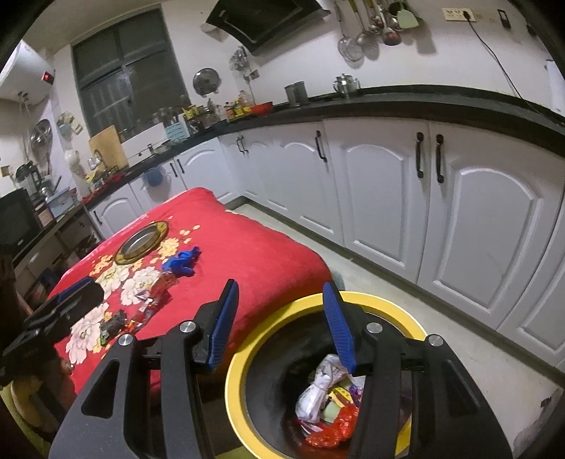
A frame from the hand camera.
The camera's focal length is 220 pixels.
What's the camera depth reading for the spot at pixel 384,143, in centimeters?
53.7

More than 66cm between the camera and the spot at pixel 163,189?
yes

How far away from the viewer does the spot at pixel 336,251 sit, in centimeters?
114.3

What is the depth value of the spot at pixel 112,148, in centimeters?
153.6

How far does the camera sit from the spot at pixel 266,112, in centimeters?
114.2

